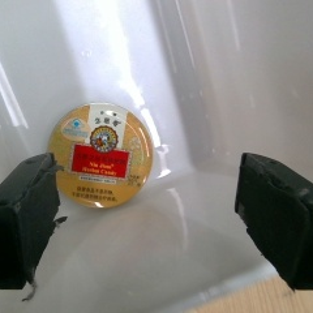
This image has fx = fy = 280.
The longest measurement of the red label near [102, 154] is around 1.4 in.
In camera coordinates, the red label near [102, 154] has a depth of 7.3 in.
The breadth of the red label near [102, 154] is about 0.6 in.
